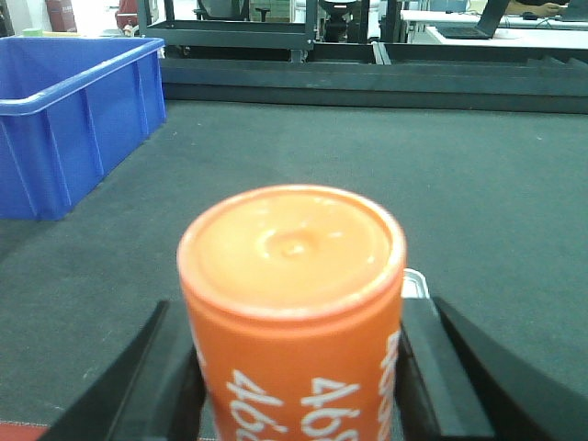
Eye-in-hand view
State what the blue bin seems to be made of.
It seems to be made of plastic.
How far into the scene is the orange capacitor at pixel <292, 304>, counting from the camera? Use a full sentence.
Relative to the camera, the orange capacitor at pixel <292, 304> sits at a depth of 75 mm.
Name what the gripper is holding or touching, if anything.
An orange cylinder with white markings.
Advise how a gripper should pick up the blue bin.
Grasp it by the rim.
